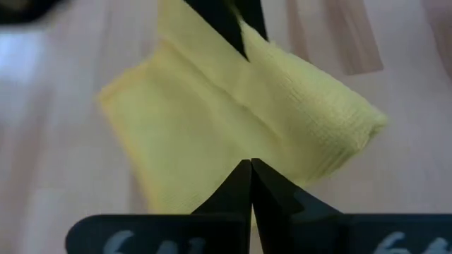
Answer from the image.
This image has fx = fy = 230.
What's the distance from the claw tips to the yellow cloth near [206, 109] in m?
Answer: 0.059 metres
